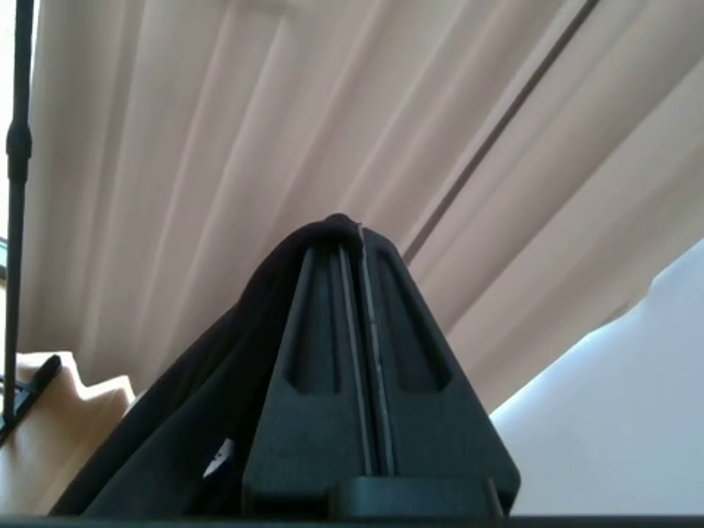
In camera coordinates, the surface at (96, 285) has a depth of 100.6 centimetres.
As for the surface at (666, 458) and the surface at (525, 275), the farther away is the surface at (525, 275).
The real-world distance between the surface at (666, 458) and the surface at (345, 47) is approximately 76.2 centimetres.
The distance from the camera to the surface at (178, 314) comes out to 102.5 centimetres.
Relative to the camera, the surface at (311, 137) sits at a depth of 83.0 centimetres.
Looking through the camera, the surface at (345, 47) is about 74.4 centimetres away.
